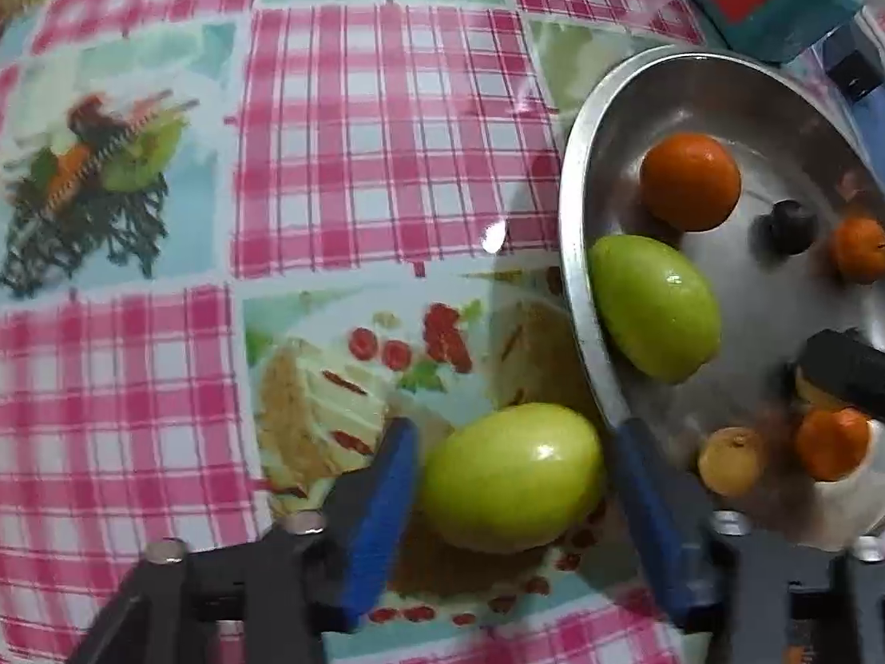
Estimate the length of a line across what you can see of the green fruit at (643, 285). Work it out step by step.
True size: about 5.1 cm
Opposite edges: (615, 236), (694, 372)
Apparent size = sqrt((694 - 615)^2 + (372 - 236)^2) = 157 px
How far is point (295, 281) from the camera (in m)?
0.144
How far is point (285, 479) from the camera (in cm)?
12.7
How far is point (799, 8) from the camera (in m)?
0.208
